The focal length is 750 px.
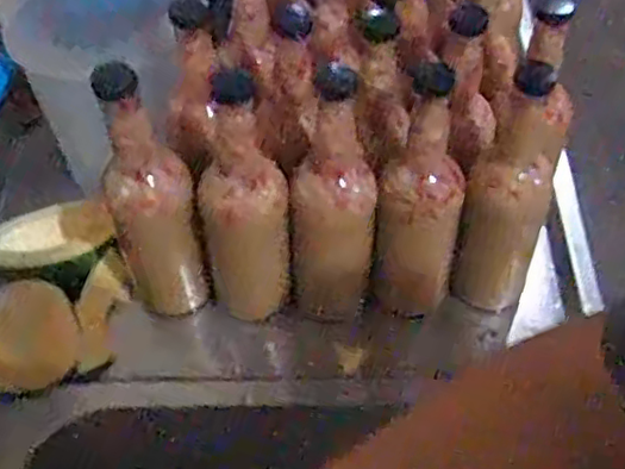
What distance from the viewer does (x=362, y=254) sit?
71.1 centimetres

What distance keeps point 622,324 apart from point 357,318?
10.86 inches

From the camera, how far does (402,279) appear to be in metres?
0.733

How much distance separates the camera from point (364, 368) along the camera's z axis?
76.8 cm

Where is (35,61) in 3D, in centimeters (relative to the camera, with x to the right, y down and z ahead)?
(-27.7, -17.3, 78.8)

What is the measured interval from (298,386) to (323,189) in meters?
0.216

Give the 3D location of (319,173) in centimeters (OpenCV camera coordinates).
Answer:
(0.7, -5.2, 64.6)

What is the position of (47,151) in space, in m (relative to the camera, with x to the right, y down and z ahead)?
(-0.269, -0.084, 0.797)

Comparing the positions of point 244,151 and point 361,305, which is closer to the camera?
point 244,151

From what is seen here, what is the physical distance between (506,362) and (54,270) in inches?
18.27

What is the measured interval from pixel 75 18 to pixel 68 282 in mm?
258

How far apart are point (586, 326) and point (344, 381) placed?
0.265 meters

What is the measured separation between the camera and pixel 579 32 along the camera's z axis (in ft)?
2.125

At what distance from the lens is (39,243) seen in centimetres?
80.2

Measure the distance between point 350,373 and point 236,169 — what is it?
249mm

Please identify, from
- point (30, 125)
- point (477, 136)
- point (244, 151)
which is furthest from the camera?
point (30, 125)

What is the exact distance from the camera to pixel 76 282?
0.754m

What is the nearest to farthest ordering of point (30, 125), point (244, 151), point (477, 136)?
point (244, 151)
point (477, 136)
point (30, 125)

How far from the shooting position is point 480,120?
70.5 cm

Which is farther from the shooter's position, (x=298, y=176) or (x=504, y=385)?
(x=504, y=385)

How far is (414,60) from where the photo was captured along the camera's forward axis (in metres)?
0.667

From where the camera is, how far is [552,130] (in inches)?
28.74

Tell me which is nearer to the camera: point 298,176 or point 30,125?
point 298,176
